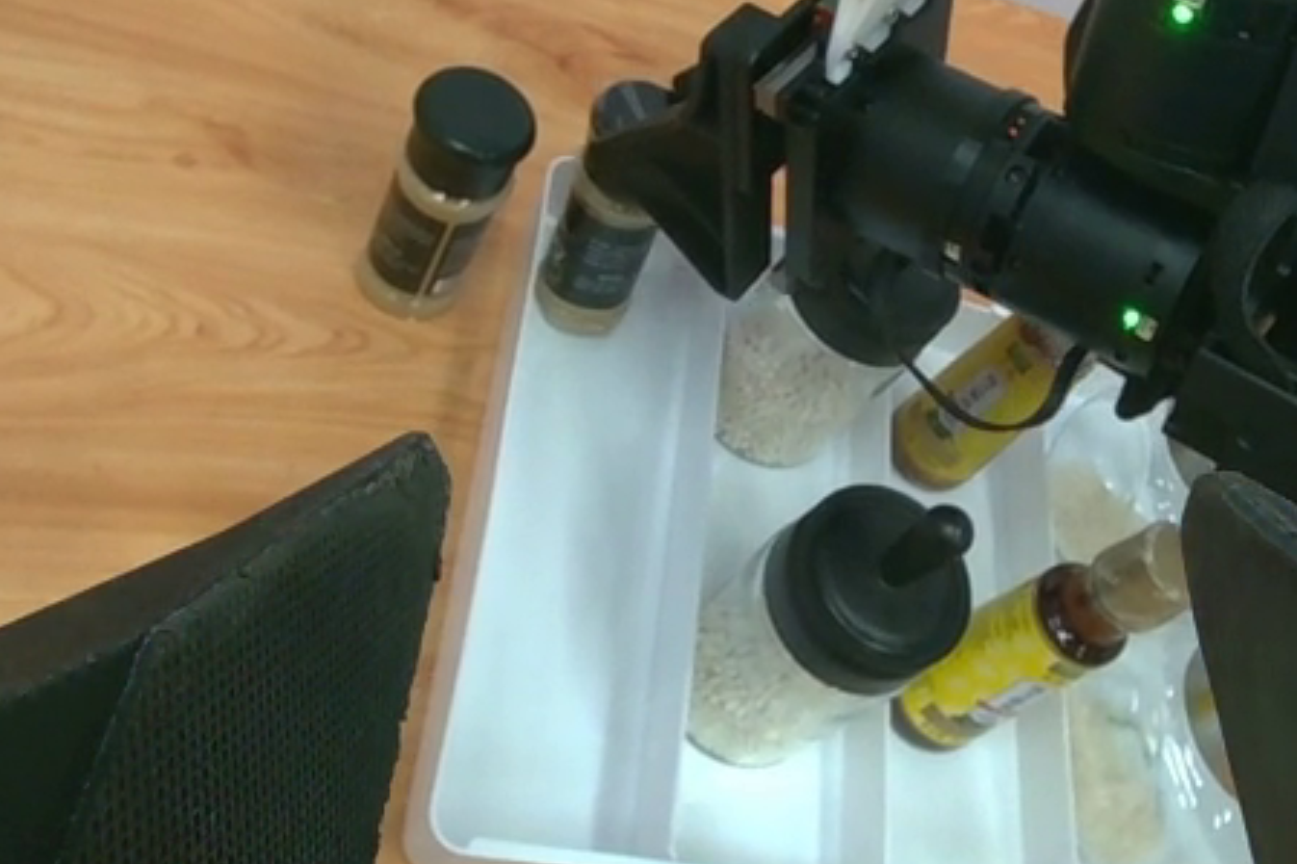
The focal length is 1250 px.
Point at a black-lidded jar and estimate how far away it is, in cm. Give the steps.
Pixel: (469, 143)
Endpoints: (393, 176), (494, 210)
Size in pixels = sqrt((494 - 393)^2 + (210 - 176)^2) = 107 px
Real size: about 3.6 cm
Depth = focal length * real size / size in pixels = 1250 * 3.6 / 107 = 42.1 cm
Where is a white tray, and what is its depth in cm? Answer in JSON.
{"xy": [573, 801], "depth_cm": 41.7}
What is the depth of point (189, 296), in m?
0.44
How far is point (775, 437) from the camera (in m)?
0.51
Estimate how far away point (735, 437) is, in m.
0.52
